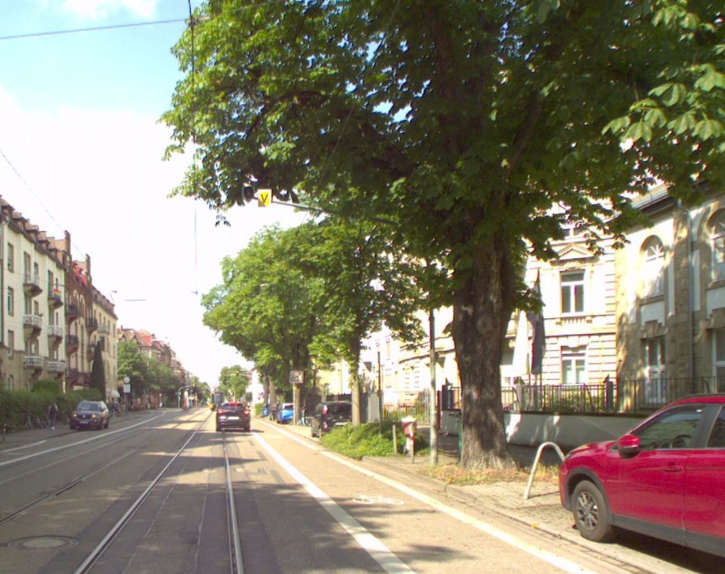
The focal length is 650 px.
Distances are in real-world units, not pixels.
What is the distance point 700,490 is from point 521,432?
1496 cm

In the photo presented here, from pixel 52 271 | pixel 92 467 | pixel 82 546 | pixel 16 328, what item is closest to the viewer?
pixel 82 546

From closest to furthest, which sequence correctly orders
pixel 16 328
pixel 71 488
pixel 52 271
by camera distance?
1. pixel 71 488
2. pixel 16 328
3. pixel 52 271

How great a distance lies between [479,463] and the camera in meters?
13.0

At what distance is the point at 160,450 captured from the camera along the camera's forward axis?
19712 millimetres

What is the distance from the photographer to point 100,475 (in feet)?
40.9

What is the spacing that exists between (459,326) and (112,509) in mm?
7771

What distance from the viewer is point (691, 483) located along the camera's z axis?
6589 mm

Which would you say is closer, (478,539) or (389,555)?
(389,555)

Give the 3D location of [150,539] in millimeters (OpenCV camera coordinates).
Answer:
(-2312, 2728, 6658)

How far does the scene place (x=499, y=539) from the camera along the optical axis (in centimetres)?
784

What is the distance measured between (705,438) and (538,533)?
8.22 ft

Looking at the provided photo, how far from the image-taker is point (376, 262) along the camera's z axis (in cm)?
2738

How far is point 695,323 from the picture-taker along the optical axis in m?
24.2

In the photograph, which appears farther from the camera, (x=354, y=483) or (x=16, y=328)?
(x=16, y=328)

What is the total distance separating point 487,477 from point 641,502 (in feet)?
17.1

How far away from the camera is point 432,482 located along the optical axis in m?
12.9

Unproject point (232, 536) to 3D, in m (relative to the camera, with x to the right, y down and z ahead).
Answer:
(-1.51, 2.87, 7.28)

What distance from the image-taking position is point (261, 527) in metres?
7.72

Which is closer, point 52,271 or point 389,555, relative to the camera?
point 389,555

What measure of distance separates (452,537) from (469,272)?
21.6 ft

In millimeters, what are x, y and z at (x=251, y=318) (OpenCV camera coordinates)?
(-7079, 1839, 41009)

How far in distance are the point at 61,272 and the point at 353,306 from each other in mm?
50915
